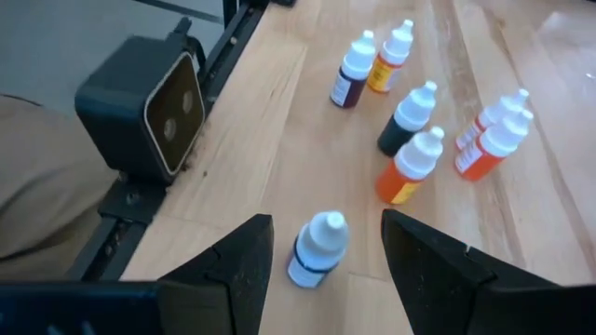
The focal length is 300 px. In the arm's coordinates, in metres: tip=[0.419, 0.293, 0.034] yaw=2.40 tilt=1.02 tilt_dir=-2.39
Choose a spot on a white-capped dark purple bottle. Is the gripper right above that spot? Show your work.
White-capped dark purple bottle: at (317, 248)
Where the gripper would land: (328, 220)
Offset right in the picture ≈ -0.004 m
Offset up in the picture ≈ -0.010 m
Picture right, in the arm's axes = (cos(yaw), sin(yaw)) = (cos(2.40), sin(2.40)) = (-0.737, 0.675)
Picture up, in the arm's axes = (-sin(yaw), cos(yaw)) = (-0.675, -0.737)
Move = offset right × picture right + offset up × picture up = -0.004 × (-0.737, 0.675) + (-0.010) × (-0.675, -0.737) = (0.010, 0.005) m
Goal = tip + move = (0.419, 0.293) + (0.010, 0.005) = (0.429, 0.298) m
Distance to move = √(0.010² + 0.005²) = 0.011 m
Lined up (within 0.02 m)? 0.011 < 0.02, so yes
